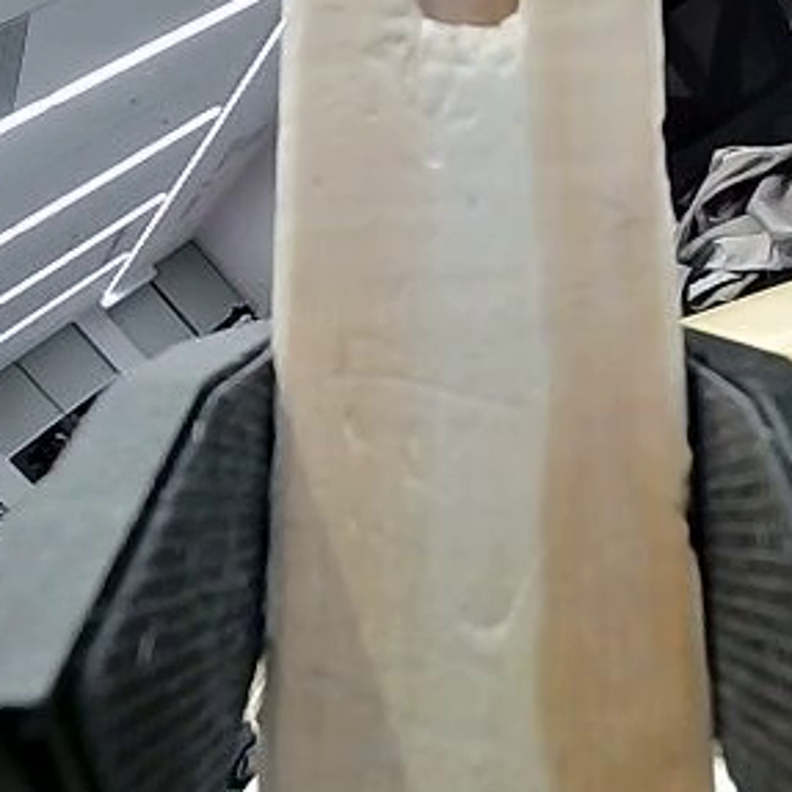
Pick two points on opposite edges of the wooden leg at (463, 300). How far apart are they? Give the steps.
Real span ≈ 3.7 cm
Endpoints: (277, 300), (671, 300)
Apparent span = 671 − 277 = 394 px
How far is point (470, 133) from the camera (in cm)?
8.2
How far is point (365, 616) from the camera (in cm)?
7.3
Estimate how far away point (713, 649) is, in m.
0.075
